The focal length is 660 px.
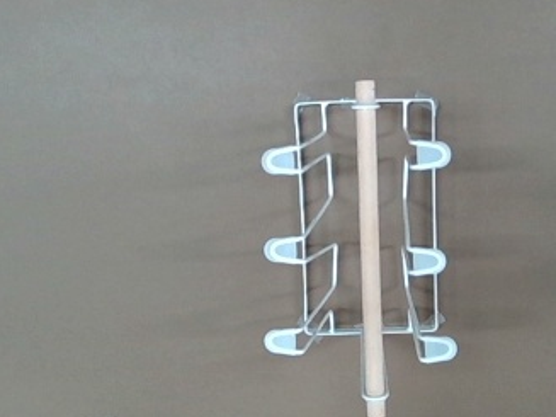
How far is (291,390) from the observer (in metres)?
0.688

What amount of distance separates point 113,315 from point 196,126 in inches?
8.41

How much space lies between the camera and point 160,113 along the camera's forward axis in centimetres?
65.9

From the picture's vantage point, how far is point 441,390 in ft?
2.187

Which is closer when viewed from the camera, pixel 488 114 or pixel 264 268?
pixel 488 114

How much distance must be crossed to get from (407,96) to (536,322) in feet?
0.864

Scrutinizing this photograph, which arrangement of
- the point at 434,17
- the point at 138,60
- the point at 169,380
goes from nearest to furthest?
the point at 434,17 → the point at 138,60 → the point at 169,380

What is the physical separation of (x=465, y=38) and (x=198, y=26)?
0.834ft

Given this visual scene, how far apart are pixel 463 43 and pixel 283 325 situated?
13.04 inches

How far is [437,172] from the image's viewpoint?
63.1cm

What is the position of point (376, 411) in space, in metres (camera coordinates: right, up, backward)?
(0.075, -0.153, -0.492)

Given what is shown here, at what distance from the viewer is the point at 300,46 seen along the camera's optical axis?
24.85 inches

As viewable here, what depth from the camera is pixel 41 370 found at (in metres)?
0.718

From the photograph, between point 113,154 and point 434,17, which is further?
point 113,154

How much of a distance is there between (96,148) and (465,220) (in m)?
0.370

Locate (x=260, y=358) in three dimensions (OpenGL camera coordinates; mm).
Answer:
(-16, -154, -686)

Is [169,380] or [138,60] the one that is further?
[169,380]

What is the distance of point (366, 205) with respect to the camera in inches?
18.33

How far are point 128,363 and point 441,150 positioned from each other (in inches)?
16.29

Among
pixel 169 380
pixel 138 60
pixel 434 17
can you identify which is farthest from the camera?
pixel 169 380

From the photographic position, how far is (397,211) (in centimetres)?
64.1

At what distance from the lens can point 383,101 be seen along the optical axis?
621mm

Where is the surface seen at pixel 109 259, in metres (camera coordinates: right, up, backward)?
(-0.168, -0.052, -0.690)
